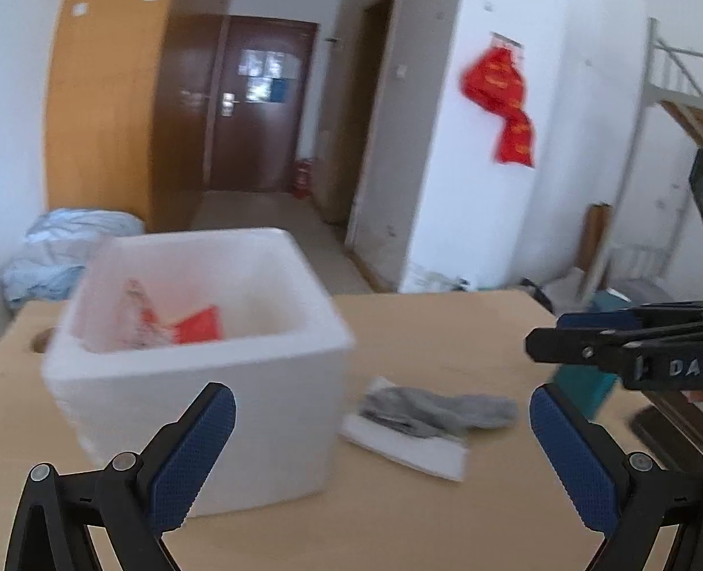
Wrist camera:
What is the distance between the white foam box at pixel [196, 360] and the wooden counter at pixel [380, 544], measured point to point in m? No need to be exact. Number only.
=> 0.2
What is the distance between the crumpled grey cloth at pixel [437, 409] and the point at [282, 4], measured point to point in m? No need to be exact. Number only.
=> 4.1
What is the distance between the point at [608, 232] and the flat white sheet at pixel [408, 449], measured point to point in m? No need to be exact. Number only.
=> 1.5
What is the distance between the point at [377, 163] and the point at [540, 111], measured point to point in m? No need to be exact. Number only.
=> 1.0
